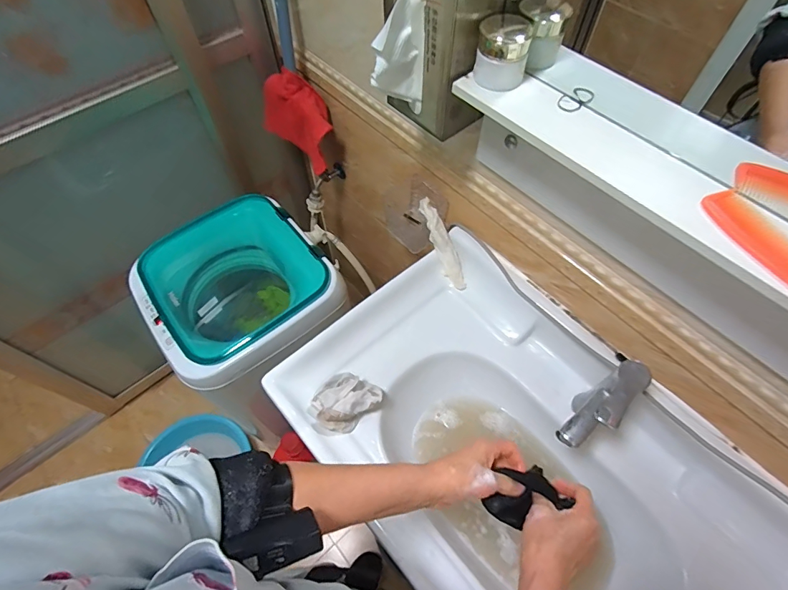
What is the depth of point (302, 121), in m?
0.957
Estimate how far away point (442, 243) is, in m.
0.806
